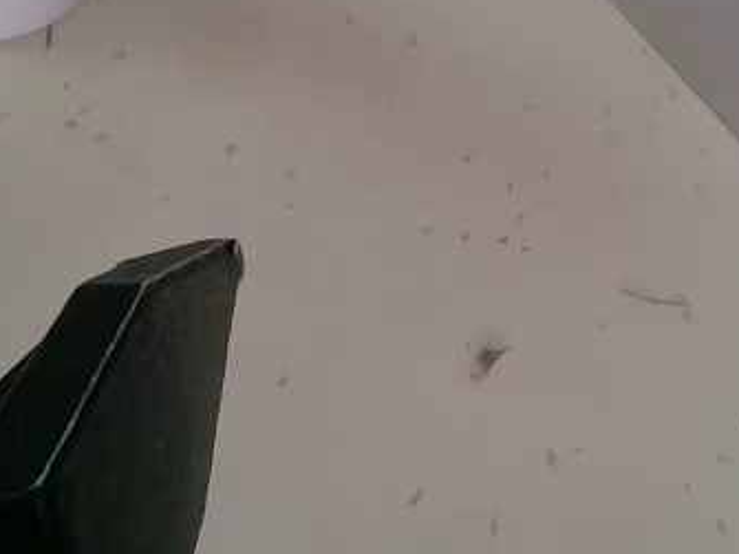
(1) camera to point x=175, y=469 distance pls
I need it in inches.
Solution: 3.4 inches.
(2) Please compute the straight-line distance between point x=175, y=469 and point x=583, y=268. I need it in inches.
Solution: 11.3 inches.
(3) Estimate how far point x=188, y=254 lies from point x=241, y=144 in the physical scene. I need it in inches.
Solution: 8.7 inches.
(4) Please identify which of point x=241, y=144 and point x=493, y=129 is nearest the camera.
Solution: Point x=241, y=144.
